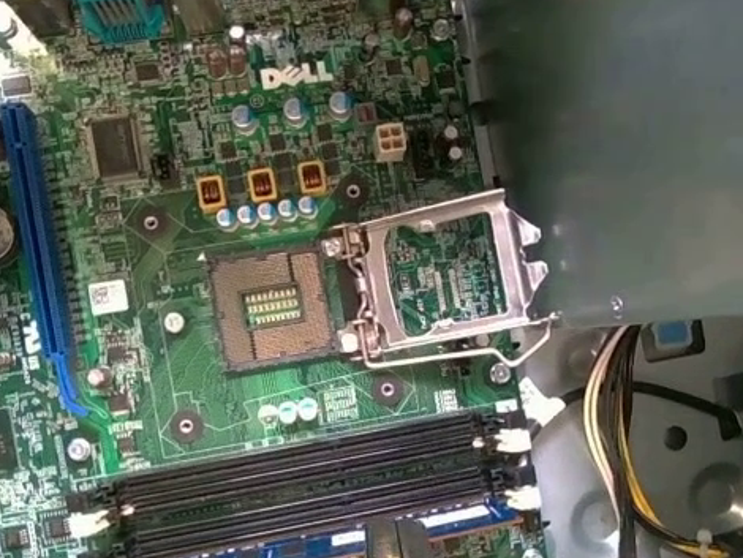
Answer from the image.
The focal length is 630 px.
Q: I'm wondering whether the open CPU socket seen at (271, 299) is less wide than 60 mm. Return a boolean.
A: true
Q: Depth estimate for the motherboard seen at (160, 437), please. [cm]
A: approximately 22.8 cm
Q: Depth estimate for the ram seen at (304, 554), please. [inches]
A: approximately 8.2 in
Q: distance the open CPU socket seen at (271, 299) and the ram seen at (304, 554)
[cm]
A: approximately 9.1 cm
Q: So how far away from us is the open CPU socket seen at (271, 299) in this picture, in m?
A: approximately 0.231 m
